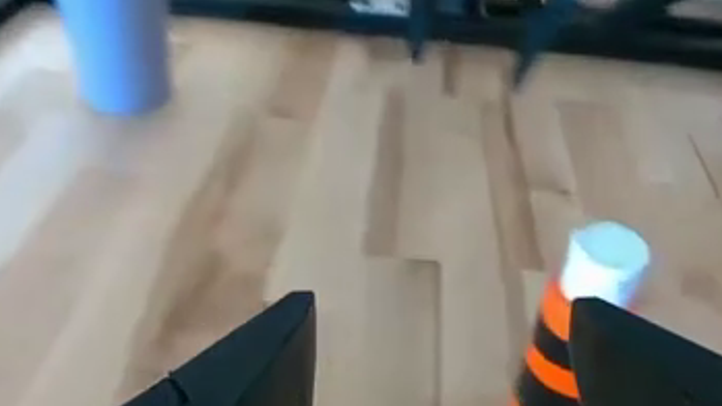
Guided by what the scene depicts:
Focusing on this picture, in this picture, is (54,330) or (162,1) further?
(162,1)

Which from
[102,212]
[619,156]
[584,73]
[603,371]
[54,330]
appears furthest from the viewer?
[584,73]

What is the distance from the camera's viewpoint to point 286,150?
43.7cm

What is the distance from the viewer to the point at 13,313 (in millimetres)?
317

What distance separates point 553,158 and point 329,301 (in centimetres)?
20.1

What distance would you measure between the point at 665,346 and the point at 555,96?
1.517ft

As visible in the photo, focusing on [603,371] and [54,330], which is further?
[54,330]

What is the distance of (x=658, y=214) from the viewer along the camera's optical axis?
0.408 metres

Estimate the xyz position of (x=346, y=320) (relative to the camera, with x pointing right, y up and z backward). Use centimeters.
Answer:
(-0.7, -5.7, -32.6)

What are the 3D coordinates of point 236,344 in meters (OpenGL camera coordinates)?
(-0.016, -0.018, -0.086)

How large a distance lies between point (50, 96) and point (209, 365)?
44.9cm

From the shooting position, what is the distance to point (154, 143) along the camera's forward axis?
435mm

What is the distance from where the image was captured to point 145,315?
0.321 meters

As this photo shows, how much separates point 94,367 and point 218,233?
0.101 meters

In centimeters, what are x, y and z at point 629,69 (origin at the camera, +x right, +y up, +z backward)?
(23.0, 11.4, -56.5)

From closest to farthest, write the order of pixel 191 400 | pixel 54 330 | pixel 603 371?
1. pixel 191 400
2. pixel 603 371
3. pixel 54 330

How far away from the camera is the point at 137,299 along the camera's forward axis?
1.079ft

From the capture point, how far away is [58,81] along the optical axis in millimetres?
488

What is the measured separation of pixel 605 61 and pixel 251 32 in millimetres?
305

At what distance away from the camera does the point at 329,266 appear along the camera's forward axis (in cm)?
35.5

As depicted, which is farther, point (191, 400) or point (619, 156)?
point (619, 156)

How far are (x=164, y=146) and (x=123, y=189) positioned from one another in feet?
0.160

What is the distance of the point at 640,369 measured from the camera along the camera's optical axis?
82 mm
